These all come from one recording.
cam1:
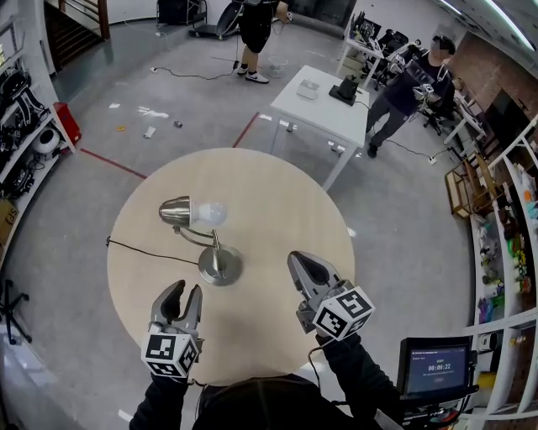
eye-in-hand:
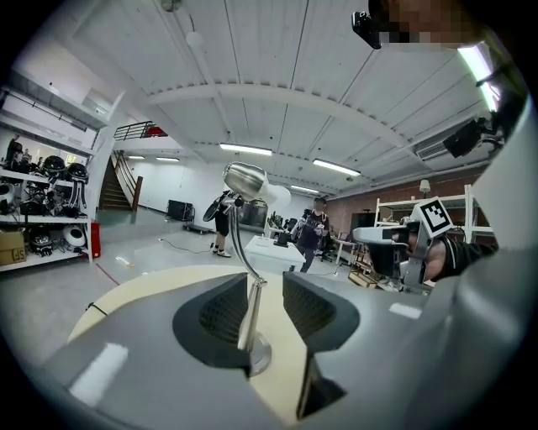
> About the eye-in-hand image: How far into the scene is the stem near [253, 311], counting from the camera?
Approximately 0.21 m.
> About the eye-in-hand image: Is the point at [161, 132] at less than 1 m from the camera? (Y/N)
N.
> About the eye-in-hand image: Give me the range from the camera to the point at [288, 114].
Approximately 1.91 m.
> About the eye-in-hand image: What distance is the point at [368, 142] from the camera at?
Approximately 1.94 m.
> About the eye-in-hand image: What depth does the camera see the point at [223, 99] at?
Approximately 1.71 m.
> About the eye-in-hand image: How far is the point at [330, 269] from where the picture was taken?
Approximately 3.05 m.
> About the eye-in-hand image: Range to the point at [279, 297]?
Approximately 0.55 m.
